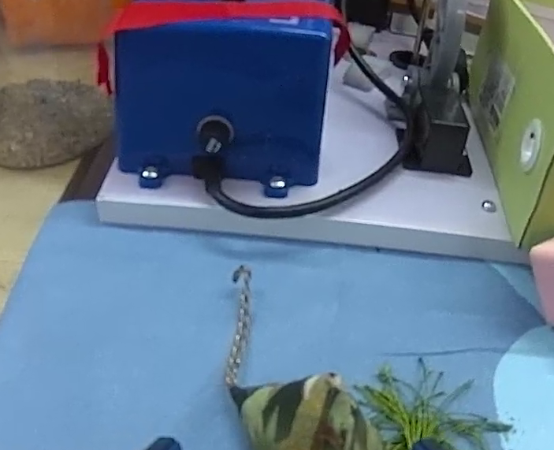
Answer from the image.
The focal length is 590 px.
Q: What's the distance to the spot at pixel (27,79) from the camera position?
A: Approximately 11.5 inches.
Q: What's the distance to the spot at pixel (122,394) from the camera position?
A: Approximately 8.4 inches.
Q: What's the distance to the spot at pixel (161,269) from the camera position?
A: Approximately 10.3 inches.
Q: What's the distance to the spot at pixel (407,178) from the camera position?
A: Approximately 11.9 inches.
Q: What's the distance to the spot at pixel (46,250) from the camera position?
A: Approximately 10.6 inches.
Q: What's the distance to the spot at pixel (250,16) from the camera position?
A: Approximately 9.8 inches.
